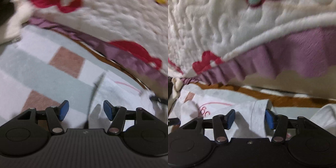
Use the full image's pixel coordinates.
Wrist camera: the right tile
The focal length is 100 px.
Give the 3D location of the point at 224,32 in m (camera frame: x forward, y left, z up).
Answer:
(0.100, 0.032, 0.061)

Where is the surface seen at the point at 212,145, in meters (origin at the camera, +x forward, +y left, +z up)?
(0.047, 0.025, -0.038)

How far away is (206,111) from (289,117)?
0.684 feet

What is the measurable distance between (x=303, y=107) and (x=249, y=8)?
0.527 feet

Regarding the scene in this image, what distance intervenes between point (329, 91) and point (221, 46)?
0.555 ft

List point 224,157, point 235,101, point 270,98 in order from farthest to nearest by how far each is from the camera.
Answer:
point 235,101 > point 270,98 > point 224,157

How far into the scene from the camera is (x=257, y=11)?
0.06 meters

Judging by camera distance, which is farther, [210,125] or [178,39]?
[178,39]

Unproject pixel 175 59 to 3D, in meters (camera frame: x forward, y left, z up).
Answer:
(0.266, 0.283, 0.095)

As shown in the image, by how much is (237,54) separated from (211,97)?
0.19 metres

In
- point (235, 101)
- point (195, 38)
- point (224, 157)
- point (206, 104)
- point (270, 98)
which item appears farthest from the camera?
point (206, 104)

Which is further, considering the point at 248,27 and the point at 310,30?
the point at 248,27

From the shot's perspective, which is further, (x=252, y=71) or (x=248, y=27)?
(x=252, y=71)

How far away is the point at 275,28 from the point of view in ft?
0.23

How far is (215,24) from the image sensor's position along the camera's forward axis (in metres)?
0.09

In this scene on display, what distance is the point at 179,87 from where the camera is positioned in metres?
0.41

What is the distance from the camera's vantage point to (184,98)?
338mm

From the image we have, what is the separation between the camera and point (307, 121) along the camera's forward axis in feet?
0.25

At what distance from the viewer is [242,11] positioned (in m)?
0.07

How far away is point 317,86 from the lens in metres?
0.11

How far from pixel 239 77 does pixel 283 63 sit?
0.09 metres

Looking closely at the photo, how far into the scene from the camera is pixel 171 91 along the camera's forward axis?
0.38m

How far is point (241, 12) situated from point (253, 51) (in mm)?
47
